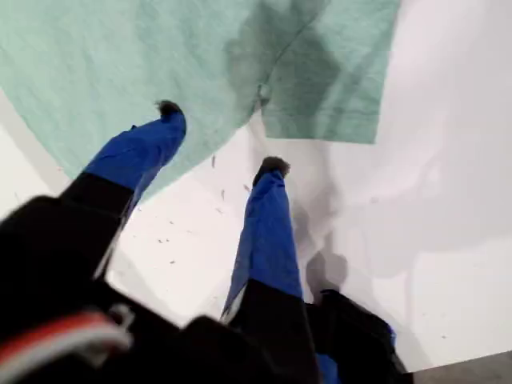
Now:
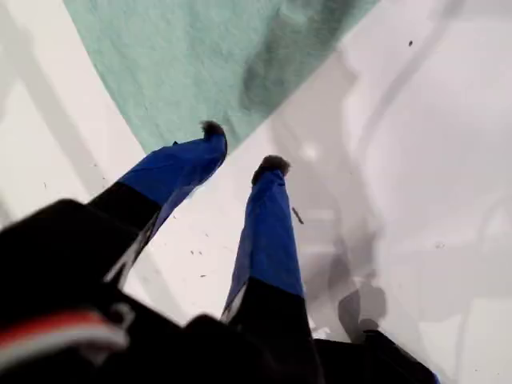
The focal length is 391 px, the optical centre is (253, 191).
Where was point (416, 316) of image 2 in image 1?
[373, 274]
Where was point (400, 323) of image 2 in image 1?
[359, 283]
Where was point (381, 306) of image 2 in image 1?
[340, 269]
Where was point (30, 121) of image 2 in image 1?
out of view
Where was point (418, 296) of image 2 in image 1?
[371, 254]
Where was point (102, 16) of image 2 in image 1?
[42, 22]
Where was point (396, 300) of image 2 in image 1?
[352, 261]
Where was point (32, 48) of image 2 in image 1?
out of view
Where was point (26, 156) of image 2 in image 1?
out of view
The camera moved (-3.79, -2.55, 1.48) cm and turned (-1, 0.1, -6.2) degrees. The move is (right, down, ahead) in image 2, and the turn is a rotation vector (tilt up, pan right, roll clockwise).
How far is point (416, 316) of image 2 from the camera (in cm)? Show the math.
Match in image 1: (373, 274)
Lens distortion: small
With the camera's turn undone = (373, 274) rotated by (1, -0.1, 6.2) degrees = (363, 279)
Shift in x = 363 - 416 = -53 px
Pixels from centre = 363 - 253 = 110 px
Depth = (focal length · move right - pixels from centre · move ahead) / shift = (391 · (-3.79) - 110 · 1.48) / (-53) = (-1481.89 - 162.8) / (-53) = -1644.69 / (-53) = 31.0 cm
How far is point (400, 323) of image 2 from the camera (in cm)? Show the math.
Match in image 1: (359, 283)
Lens distortion: small
With the camera's turn undone = (359, 283) rotated by (1, -0.1, 6.2) degrees = (348, 287)
Shift in x = 348 - 400 = -52 px
Pixels from centre = 348 - 253 = 95 px
Depth = (focal length · move right - pixels from centre · move ahead) / shift = (391 · (-3.79) - 95 · 1.48) / (-52) = (-1481.89 - 140.6) / (-52) = -1622.49 / (-52) = 31.2 cm
